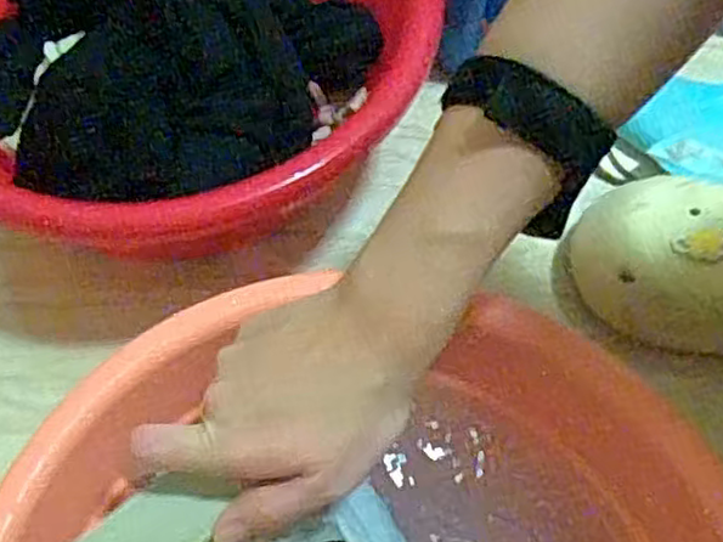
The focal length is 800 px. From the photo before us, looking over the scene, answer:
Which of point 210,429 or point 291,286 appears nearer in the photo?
point 210,429

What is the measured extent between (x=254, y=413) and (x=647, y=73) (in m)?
0.205

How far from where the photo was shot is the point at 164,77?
0.561m

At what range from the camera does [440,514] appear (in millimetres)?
440

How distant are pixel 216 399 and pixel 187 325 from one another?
0.233ft

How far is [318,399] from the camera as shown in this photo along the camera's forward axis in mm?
330

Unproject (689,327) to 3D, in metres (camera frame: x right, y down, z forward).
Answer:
(0.194, 0.032, 0.510)

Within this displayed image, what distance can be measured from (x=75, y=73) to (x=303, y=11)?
168mm

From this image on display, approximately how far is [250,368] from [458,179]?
0.119 m

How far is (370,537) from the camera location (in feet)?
1.335

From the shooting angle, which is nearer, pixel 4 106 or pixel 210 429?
pixel 210 429

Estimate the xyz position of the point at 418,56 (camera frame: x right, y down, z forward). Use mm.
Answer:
(33, -128, 475)

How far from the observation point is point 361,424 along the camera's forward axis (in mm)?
327

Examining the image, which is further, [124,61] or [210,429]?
[124,61]

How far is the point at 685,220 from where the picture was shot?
51.0 centimetres

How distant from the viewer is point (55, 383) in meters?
0.504

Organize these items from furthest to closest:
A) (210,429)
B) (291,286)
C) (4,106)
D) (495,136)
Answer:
(4,106) > (291,286) > (210,429) > (495,136)

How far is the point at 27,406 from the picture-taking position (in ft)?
1.626

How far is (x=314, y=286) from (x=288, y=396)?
94 millimetres

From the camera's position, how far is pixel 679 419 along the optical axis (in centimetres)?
50.1

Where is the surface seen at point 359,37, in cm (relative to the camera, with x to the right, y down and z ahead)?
(-0.2, -16.7, 56.5)

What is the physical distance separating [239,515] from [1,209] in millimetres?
215

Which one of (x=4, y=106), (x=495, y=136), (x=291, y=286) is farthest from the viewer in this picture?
(x=4, y=106)
